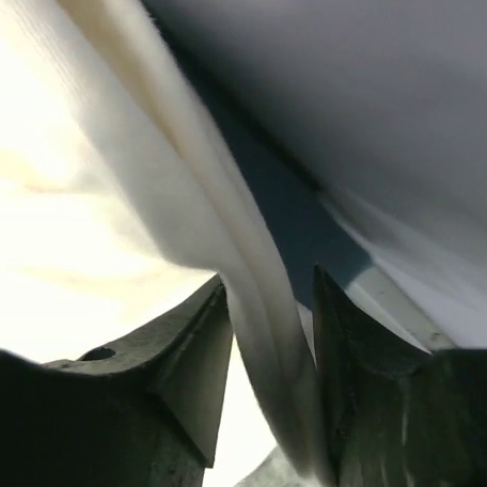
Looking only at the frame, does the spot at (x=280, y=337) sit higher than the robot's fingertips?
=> no
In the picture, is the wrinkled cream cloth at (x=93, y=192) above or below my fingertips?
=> above
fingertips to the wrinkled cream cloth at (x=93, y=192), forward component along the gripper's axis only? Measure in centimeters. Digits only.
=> 5.7
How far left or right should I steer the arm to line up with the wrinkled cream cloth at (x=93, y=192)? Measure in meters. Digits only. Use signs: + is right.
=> -0.087
